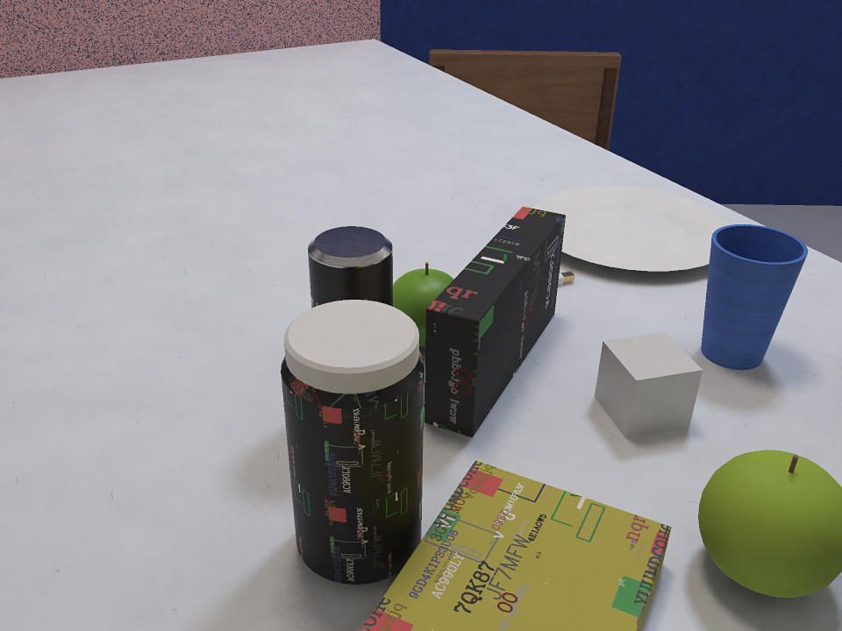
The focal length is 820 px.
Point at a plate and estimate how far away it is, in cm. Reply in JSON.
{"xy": [634, 227], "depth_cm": 84.4}
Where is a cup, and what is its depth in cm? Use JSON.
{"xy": [747, 292], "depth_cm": 59.1}
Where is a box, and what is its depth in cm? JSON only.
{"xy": [490, 320], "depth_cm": 53.1}
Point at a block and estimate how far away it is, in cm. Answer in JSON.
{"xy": [646, 384], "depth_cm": 53.9}
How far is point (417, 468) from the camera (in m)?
0.429
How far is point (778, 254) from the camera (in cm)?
62.4
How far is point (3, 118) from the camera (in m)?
1.130
